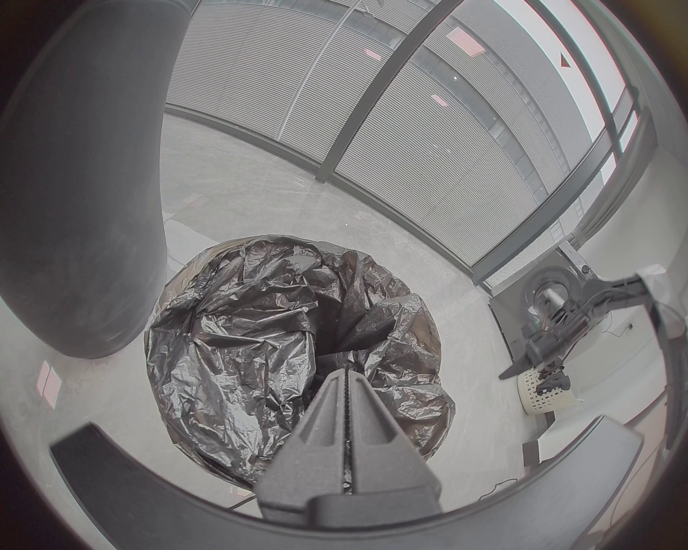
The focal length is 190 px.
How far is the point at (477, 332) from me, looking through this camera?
Maybe 89.4 cm.

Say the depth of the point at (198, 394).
About 7.3 cm from the camera.

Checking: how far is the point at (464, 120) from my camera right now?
Somewhere near 74.1 cm.

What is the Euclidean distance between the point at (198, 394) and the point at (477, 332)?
That's roughly 120.5 cm.

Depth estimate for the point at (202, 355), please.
Depth: 9.2 cm.

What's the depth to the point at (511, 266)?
Maybe 131.5 cm.

